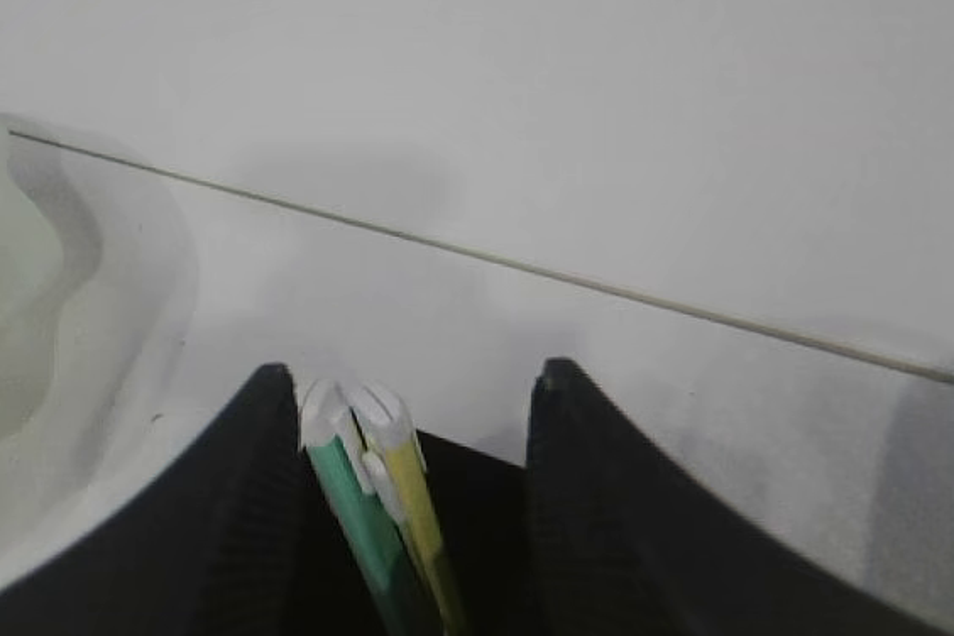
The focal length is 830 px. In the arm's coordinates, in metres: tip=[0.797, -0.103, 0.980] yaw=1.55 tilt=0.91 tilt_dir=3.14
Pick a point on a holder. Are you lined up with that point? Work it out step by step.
Holder: pixel (487, 530)
Spot straight below the gripper: (412, 498)
Offset right in the image ~ 0.019 m
Offset up in the image ~ -0.008 m
Image right, in the arm's axes = (cos(yaw), sin(yaw)) = (cos(1.55), sin(1.55)) = (0.021, 1.000)
Image up, in the arm's axes = (-sin(yaw), cos(yaw)) = (-1.000, 0.021)
Move = offset right * image right + offset up * image up = 0.019 * (0.021, 1.000) + (-0.008) * (-1.000, 0.021) = (0.008, 0.019) m
Target = tip + move = (0.797, -0.103) + (0.008, 0.019) = (0.805, -0.084) m
Length of the move = sqrt(0.008**2 + 0.019**2) = 0.021 m
Lined up (within 0.02 m)? 0.021 >= 0.02, so no
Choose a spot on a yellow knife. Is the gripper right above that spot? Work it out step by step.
Yellow knife: pixel (416, 515)
Spot straight below the gripper: (412, 498)
Offset right in the image ~ 0.001 m
Offset up in the image ~ -0.003 m
Image right, in the arm's axes = (cos(yaw), sin(yaw)) = (cos(1.55), sin(1.55)) = (0.021, 1.000)
Image up, in the arm's axes = (-sin(yaw), cos(yaw)) = (-1.000, 0.021)
Move = offset right * image right + offset up * image up = 0.001 * (0.021, 1.000) + (-0.003) * (-1.000, 0.021) = (0.003, 0.001) m
Target = tip + move = (0.797, -0.103) + (0.003, 0.001) = (0.800, -0.102) m
Length of the move = sqrt(0.003**2 + 0.001**2) = 0.003 m
Lined up (within 0.02 m)? 0.003 < 0.02, so yes
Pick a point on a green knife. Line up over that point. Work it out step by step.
Green knife: pixel (356, 515)
Spot straight below the gripper: (412, 498)
Offset right in the image ~ -0.015 m
Offset up in the image ~ -0.003 m
Image right, in the arm's axes = (cos(yaw), sin(yaw)) = (cos(1.55), sin(1.55)) = (0.021, 1.000)
Image up, in the arm's axes = (-sin(yaw), cos(yaw)) = (-1.000, 0.021)
Move = offset right * image right + offset up * image up = -0.015 * (0.021, 1.000) + (-0.003) * (-1.000, 0.021) = (0.003, -0.015) m
Target = tip + move = (0.797, -0.103) + (0.003, -0.015) = (0.800, -0.118) m
Length of the move = sqrt(0.003**2 + (-0.015)**2) = 0.015 m
Lined up before the move (within 0.02 m)? 0.015 < 0.02, so yes
